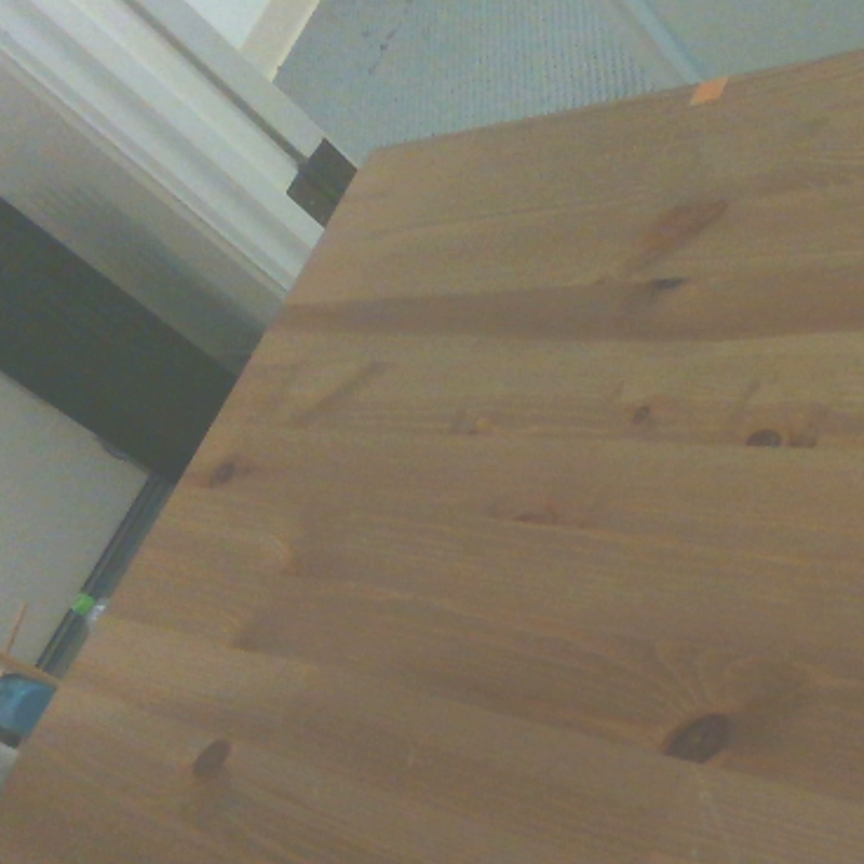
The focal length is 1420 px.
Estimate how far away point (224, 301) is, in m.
2.283
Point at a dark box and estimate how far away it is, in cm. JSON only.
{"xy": [62, 322], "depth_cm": 219.9}
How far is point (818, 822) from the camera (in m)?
0.482
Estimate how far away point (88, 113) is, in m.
1.920
